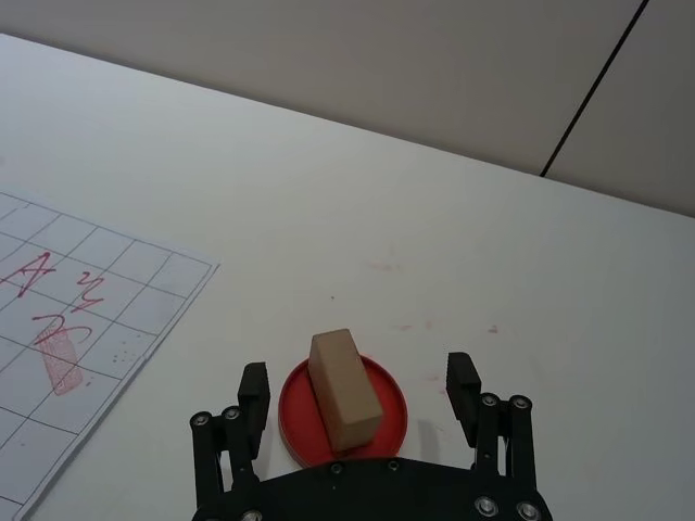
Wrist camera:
How far from the camera would you say the stamp at (344,389) is? A rough figure will do. Don't use digits. Answer: Two hundred millimetres.
Looking at this photo, would you say pixel (430,316) is nearer to the camera than pixel (366,466)? Yes or no? Answer: No.
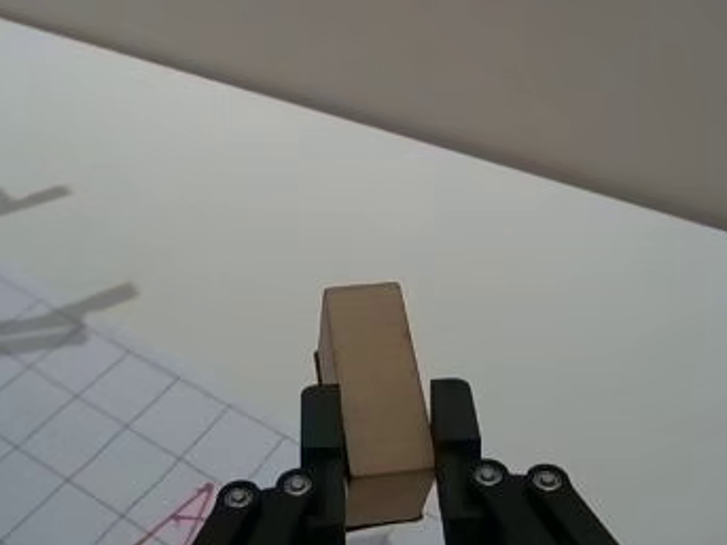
How far from the camera would you say the stamp at (374,406) is? A rough figure will do. Don't use digits. Answer: One hundred sixty-nine millimetres.
